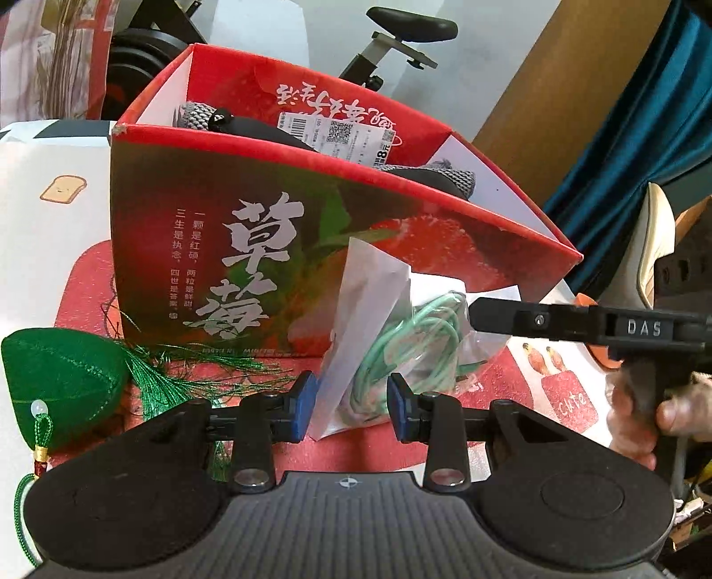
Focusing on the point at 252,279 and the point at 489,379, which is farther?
the point at 489,379

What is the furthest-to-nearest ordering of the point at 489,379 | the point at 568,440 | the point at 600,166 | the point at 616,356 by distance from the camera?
the point at 600,166
the point at 489,379
the point at 616,356
the point at 568,440

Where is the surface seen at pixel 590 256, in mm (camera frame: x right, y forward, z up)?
(613, 683, 109)

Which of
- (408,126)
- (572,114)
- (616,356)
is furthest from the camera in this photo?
(572,114)

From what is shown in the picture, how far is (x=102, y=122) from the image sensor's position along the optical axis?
0.992 feet

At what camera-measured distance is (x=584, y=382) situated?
347mm

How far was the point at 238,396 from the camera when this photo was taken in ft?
0.566

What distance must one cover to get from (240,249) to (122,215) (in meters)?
0.050

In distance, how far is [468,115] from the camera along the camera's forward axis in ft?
2.424

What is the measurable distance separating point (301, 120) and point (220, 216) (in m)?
0.239

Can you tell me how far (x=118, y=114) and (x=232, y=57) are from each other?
693 mm

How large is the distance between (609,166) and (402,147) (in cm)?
75.9

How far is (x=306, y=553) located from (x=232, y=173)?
0.106 metres

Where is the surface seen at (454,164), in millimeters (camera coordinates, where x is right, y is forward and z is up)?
(120, 347, 154)

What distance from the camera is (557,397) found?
0.302 metres

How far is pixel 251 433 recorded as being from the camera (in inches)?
3.05

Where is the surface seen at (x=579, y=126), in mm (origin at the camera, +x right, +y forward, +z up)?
(614, 644, 464)

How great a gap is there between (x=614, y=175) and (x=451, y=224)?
2.944ft

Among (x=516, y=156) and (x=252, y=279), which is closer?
(x=252, y=279)

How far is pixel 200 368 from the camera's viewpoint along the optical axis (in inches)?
6.78

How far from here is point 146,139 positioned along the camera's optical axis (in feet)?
0.261

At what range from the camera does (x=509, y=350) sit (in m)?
0.322

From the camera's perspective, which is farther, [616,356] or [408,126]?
[408,126]
